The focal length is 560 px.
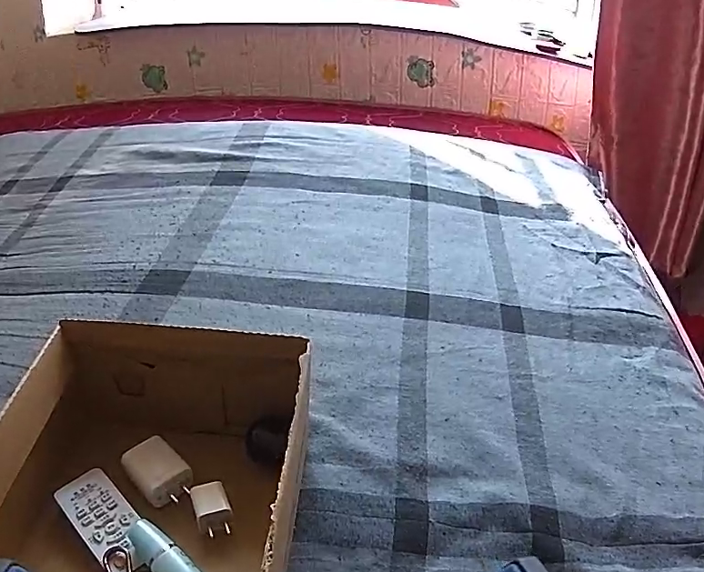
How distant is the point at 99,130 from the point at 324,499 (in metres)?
0.970

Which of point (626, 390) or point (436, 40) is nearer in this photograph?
point (626, 390)

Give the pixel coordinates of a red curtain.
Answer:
(679, 8)

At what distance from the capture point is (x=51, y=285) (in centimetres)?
65.8

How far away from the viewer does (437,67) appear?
1359 millimetres

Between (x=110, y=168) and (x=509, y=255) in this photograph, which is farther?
(x=110, y=168)

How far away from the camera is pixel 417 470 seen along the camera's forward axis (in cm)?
45.8

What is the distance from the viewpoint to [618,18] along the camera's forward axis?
110.5 cm

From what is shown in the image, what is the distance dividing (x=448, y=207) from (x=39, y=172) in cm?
73.6

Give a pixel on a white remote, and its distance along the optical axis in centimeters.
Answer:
(90, 504), 37.1 centimeters

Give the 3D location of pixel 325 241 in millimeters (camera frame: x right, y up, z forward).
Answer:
(-35, 61, 762)

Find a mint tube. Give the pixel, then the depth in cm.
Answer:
[176, 567], 32.3 cm

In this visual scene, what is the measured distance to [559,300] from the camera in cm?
69.1

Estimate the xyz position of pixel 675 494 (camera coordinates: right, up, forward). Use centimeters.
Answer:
(31.4, -17.5, 44.1)

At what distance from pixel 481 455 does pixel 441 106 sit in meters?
1.135

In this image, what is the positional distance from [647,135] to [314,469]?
3.913 feet

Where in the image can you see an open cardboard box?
(279, 499)

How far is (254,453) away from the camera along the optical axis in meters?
0.446

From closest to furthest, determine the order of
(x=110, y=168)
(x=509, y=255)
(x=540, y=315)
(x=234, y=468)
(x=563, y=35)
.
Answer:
(x=234, y=468) < (x=540, y=315) < (x=509, y=255) < (x=110, y=168) < (x=563, y=35)

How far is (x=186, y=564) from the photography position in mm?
329

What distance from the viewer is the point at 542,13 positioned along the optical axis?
69.13 inches
